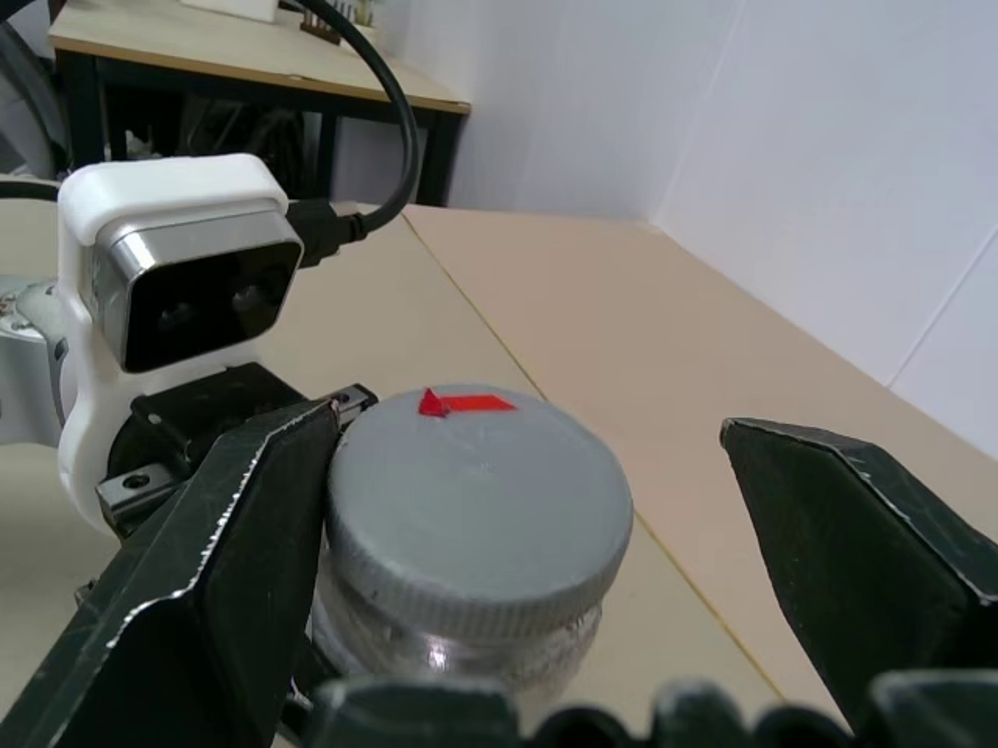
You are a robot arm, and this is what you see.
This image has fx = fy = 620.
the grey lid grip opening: 4 cm
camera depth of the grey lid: 9 cm
